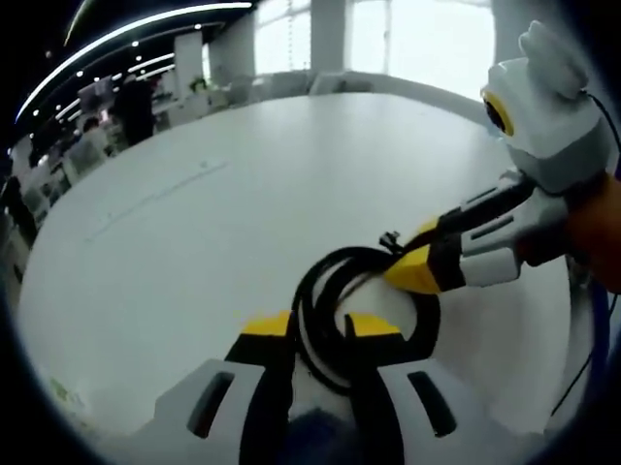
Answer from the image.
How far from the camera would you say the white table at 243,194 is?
Approximately 23.9 cm
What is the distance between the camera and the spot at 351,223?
Approximately 20.4 cm
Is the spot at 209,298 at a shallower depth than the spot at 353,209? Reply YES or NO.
YES
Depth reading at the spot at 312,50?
Approximately 214.4 cm
